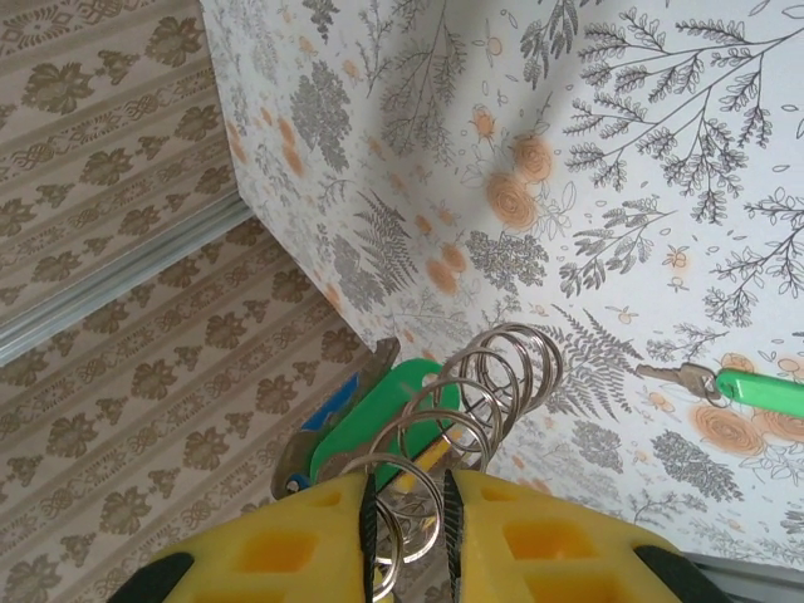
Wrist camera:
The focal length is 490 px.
In image coordinates, the gripper lies on the following side of the plain metal key at 694,377: left.
The move from the plain metal key at 694,377 to the green key at 774,395 in camera left/right, up/down and forward/back is 1.9 centimeters right, 0.3 centimeters down and 4.0 centimeters back.
